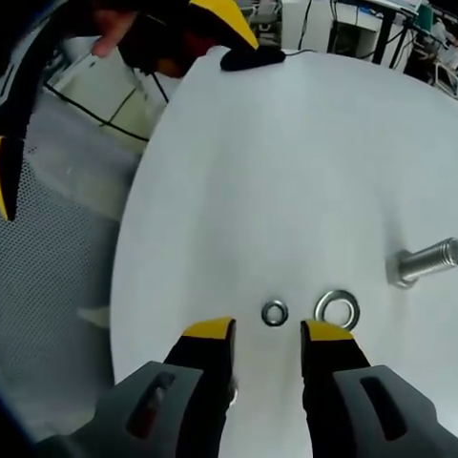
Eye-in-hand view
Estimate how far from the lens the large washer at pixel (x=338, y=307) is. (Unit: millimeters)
The camera is separated from the large washer at pixel (x=338, y=307) by 133 mm.
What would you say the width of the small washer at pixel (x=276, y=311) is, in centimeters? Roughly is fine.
The real width of the small washer at pixel (x=276, y=311) is roughly 2 cm.
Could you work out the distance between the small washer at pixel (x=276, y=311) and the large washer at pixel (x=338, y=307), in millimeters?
The straight-line distance between the small washer at pixel (x=276, y=311) and the large washer at pixel (x=338, y=307) is 46 mm.
